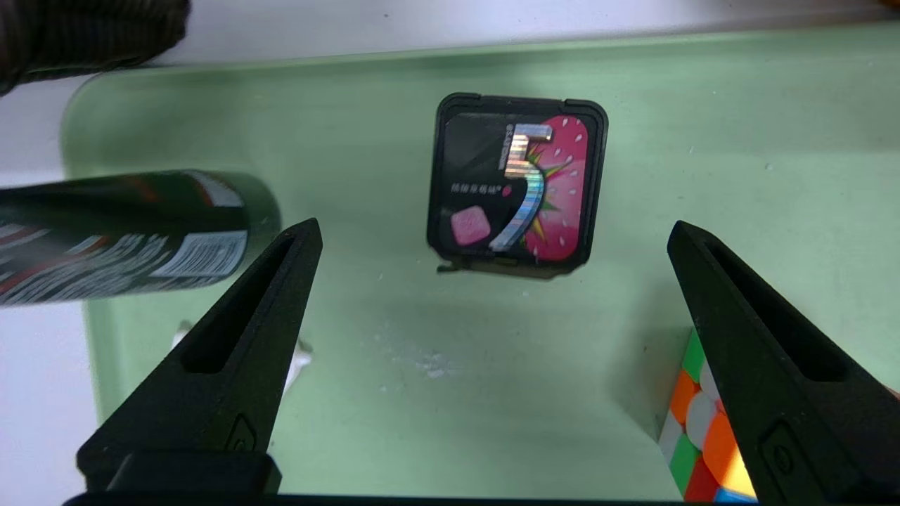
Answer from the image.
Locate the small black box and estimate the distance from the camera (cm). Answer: (517,183), 11.1 centimetres
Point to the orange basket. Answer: orange basket not visible
